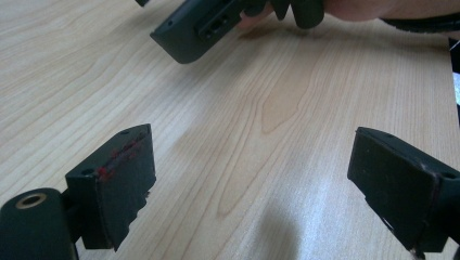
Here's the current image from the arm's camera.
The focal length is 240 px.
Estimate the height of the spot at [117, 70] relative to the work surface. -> 0.0 centimeters
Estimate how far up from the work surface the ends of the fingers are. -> 2.5 centimeters
